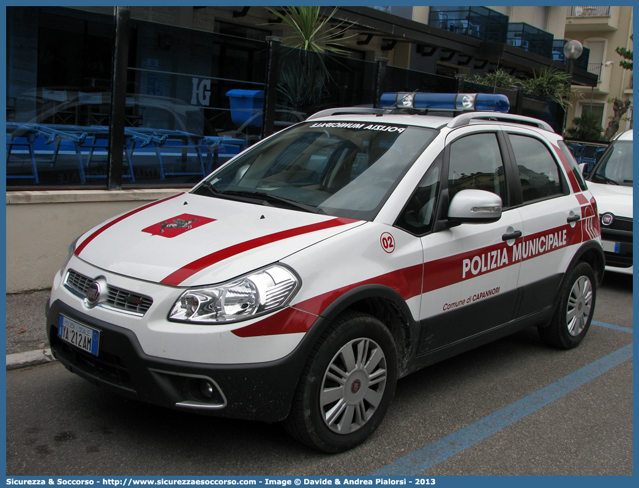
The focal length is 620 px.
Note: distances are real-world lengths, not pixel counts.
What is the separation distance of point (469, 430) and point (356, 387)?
848 millimetres

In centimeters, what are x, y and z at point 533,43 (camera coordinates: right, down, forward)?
(787, -737, 2292)

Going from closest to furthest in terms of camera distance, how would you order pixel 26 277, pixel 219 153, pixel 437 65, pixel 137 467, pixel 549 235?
pixel 137 467 → pixel 549 235 → pixel 26 277 → pixel 219 153 → pixel 437 65

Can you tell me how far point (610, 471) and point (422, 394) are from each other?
3.86ft

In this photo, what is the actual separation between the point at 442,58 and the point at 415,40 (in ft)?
10.5

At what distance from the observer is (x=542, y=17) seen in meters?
25.9

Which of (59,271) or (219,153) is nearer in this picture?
(59,271)

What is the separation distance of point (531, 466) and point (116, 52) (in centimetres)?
528

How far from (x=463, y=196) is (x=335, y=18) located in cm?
1043

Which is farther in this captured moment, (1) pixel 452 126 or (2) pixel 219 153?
(2) pixel 219 153

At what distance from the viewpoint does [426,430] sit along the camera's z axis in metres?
3.54

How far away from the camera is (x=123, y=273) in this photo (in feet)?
9.93

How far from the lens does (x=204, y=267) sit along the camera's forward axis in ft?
9.57

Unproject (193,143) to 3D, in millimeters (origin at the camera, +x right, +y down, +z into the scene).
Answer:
(-1452, -1162, 7195)

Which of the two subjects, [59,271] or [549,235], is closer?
[59,271]

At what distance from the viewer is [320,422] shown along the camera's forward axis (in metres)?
3.05

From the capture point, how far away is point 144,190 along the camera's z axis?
260 inches

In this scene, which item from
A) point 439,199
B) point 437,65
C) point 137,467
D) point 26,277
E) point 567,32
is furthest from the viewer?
point 567,32

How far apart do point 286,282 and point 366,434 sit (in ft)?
3.30

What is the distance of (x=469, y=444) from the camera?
3.40 m

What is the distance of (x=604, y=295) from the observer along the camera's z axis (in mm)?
7266

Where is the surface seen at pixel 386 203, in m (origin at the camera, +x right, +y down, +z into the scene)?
(0.37, -0.23, 3.45)

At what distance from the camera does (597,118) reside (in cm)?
3094
